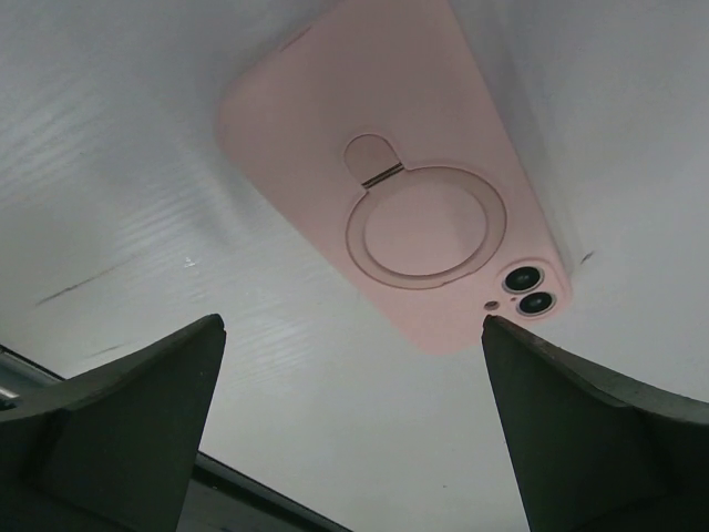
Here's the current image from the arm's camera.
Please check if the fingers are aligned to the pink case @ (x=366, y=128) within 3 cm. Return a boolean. False
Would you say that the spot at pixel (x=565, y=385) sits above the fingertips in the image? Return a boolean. False
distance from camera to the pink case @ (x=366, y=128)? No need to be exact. About 13 cm
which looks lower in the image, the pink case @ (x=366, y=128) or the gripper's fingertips The gripper's fingertips
